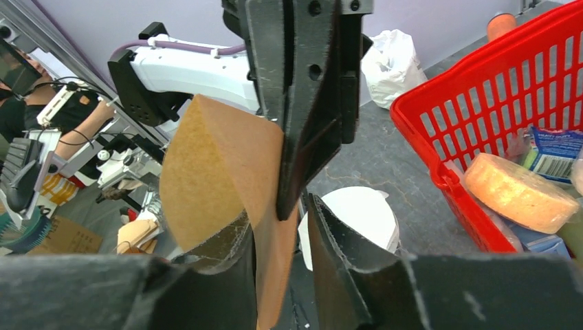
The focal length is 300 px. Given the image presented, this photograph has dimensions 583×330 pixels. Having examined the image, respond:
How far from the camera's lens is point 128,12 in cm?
63.2

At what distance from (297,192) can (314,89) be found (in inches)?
2.29

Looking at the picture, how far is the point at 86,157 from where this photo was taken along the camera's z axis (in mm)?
745

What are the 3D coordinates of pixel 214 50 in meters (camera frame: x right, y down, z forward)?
(-0.090, -0.137, 0.350)

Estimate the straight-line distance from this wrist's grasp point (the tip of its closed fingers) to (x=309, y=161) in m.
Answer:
0.05

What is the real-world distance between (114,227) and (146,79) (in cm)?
298.1

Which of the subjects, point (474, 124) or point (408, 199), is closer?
point (474, 124)

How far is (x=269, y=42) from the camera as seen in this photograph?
16.6 cm

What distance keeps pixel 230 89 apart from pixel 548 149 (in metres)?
0.39

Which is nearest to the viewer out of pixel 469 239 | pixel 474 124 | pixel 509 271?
pixel 509 271

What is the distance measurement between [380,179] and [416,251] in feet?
0.57

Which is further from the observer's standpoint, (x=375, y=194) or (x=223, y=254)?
(x=375, y=194)

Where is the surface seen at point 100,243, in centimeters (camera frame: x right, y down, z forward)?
(-179.5, 73.7, 276.9)

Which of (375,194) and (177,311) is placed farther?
(375,194)

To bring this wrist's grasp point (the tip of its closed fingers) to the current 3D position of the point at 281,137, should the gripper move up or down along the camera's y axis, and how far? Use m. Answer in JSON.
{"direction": "up", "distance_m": 0.032}

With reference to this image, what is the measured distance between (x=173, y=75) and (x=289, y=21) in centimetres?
25.1

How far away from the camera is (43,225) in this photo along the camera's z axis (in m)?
2.40

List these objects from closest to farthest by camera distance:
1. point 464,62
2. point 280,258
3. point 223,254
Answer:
point 223,254 → point 280,258 → point 464,62

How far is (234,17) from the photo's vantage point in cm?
27.3

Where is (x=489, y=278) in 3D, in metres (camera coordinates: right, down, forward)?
(0.022, 0.012, 0.032)

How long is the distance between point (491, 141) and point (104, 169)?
1382 mm

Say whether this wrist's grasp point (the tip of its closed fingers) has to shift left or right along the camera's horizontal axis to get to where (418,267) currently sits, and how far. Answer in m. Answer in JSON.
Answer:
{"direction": "right", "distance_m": 0.016}

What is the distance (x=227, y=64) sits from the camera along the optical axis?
0.34 metres

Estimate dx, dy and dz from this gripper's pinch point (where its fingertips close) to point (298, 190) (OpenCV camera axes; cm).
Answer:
(0.6, -0.3, 2.2)

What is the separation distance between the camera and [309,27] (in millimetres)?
158

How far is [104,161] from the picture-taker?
1.29 meters

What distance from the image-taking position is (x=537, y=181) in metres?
0.33
